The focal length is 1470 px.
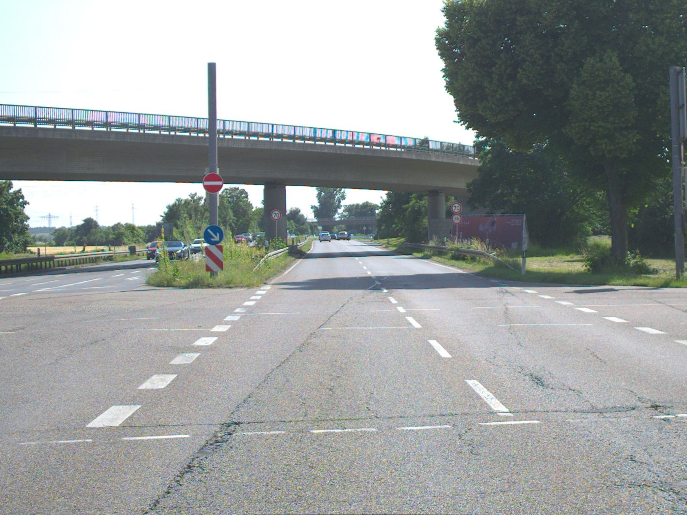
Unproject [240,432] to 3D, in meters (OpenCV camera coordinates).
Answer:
(-0.80, 1.35, 11.41)

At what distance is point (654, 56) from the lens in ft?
170

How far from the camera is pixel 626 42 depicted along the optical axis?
51.1 m

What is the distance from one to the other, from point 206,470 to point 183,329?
14208mm

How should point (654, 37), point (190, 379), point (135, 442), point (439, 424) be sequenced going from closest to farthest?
point (135, 442) → point (439, 424) → point (190, 379) → point (654, 37)

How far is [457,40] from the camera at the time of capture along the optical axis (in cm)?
5323

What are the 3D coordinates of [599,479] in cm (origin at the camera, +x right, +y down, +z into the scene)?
(159, 137, 916)

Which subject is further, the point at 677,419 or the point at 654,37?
the point at 654,37

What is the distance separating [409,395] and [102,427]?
11.3 ft

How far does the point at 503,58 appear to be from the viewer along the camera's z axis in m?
52.3

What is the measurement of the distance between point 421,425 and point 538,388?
3.08 metres

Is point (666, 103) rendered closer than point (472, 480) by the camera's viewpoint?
No

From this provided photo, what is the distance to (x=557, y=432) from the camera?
37.1ft

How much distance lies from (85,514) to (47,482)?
1161 millimetres

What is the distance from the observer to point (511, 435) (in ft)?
36.7

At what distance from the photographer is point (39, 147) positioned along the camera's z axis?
2921 inches

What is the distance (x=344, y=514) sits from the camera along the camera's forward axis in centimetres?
802

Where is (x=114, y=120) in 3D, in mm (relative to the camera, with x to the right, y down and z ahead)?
(-11614, -6888, 74674)

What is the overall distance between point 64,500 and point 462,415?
462 centimetres

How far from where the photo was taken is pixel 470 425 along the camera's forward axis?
11732 millimetres

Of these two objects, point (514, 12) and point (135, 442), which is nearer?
point (135, 442)

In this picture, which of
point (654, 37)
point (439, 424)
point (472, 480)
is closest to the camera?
point (472, 480)

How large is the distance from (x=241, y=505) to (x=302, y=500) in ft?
1.24
